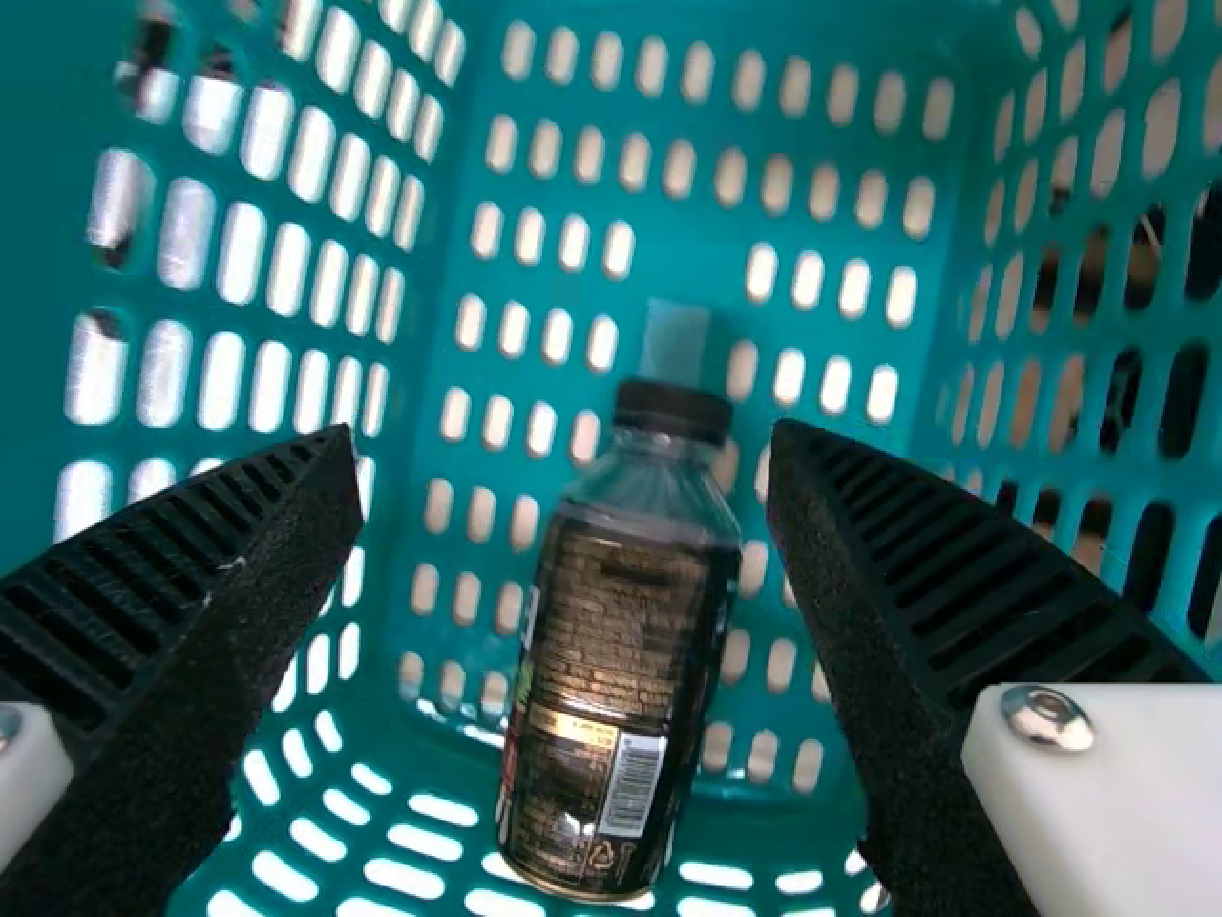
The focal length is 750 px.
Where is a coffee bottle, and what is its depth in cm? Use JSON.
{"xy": [623, 669], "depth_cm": 22.9}
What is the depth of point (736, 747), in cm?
29.3
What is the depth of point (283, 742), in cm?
25.7
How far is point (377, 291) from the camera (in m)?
0.27
